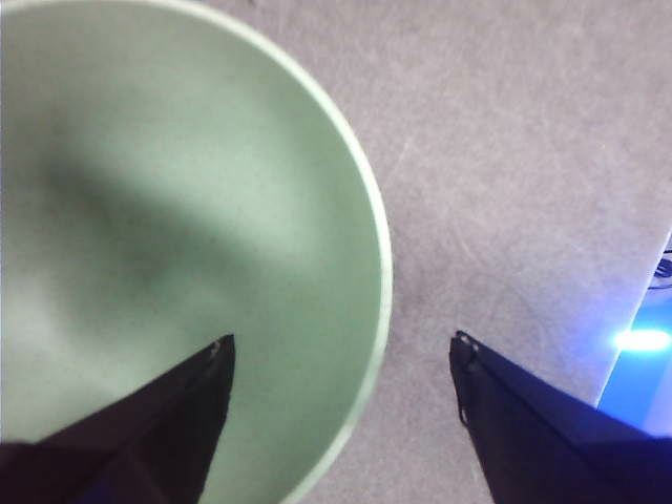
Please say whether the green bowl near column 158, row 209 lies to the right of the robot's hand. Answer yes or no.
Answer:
no
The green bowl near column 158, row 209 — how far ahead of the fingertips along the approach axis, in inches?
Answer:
3.4 inches
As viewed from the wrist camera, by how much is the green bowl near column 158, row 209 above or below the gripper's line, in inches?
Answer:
0.7 inches up
